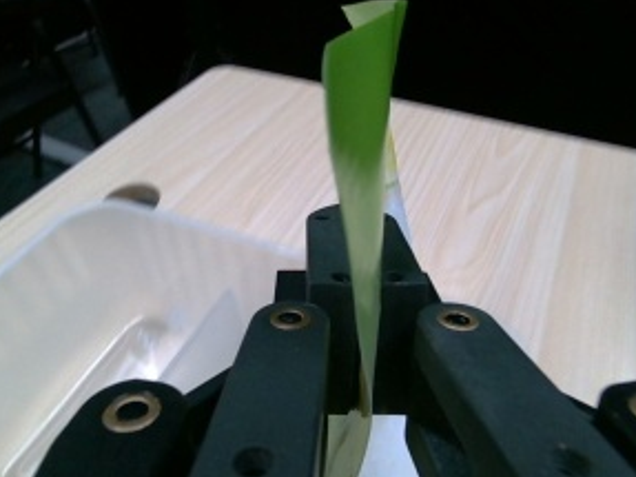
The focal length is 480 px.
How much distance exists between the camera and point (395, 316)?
0.279 ft

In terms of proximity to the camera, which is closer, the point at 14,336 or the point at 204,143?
the point at 14,336

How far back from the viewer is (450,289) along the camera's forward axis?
0.326m

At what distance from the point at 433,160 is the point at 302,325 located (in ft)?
1.256

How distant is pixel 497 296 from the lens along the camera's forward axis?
32.1cm

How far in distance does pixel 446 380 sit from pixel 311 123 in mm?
444

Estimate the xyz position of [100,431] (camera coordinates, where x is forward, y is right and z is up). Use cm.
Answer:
(5.6, -2.6, -2.3)

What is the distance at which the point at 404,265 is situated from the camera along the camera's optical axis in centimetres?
9.1

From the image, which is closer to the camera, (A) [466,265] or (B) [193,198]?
(A) [466,265]

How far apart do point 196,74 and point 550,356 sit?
1353 mm

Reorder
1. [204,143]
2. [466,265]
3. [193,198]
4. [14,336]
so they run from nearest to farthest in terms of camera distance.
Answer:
[14,336], [466,265], [193,198], [204,143]

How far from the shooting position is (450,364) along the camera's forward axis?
0.066 meters

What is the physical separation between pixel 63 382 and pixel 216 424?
0.258m

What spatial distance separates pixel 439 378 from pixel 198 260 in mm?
213

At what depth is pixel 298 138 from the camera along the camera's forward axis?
1.526ft

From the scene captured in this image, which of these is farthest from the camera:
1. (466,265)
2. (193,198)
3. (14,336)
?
(193,198)

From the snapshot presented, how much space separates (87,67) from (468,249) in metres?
2.226

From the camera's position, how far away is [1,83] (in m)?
1.022

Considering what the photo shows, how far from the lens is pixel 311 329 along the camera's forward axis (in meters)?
0.075

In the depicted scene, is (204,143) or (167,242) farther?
(204,143)

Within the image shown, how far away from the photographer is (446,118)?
0.489 meters

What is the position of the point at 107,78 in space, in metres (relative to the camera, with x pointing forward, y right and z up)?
(2.036, -0.893, 0.677)

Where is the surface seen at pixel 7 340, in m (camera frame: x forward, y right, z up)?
(0.234, -0.153, -0.050)
